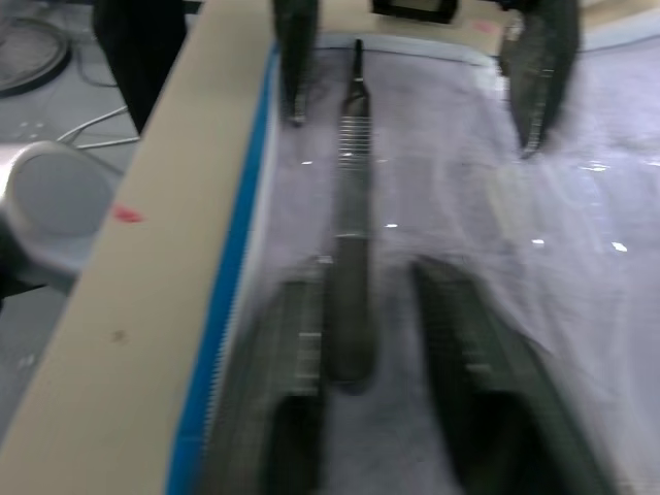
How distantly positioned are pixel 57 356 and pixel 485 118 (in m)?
0.139

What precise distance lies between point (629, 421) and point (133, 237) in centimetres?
12.7

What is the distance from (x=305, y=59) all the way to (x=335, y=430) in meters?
0.108

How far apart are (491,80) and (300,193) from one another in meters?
0.084

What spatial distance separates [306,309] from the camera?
0.254 ft

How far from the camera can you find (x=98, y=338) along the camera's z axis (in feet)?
0.315

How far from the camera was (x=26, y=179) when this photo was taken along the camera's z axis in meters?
0.239

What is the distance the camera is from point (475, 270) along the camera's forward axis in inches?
3.97

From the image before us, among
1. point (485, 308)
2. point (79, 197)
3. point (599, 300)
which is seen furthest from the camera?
point (79, 197)

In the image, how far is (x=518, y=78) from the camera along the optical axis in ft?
0.429

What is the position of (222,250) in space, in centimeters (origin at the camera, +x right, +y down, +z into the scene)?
(-2.8, 0.2, 10.6)

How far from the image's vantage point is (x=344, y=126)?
12.7 centimetres

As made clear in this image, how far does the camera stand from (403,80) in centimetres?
14.3

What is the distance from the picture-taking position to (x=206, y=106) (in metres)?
0.139

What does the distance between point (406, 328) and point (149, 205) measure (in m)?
0.080

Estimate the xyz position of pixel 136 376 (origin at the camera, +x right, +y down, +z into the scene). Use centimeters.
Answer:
(-4.4, 3.1, 9.2)

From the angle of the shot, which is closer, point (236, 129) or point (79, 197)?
point (236, 129)

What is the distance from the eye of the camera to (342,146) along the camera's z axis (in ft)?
0.403

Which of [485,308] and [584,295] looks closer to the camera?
[485,308]

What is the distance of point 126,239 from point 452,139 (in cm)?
10.1

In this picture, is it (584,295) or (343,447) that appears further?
(584,295)

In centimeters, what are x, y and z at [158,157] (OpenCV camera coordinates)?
(-5.4, -2.7, 12.6)

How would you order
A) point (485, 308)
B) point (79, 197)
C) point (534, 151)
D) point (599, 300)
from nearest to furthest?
point (485, 308) < point (599, 300) < point (534, 151) < point (79, 197)
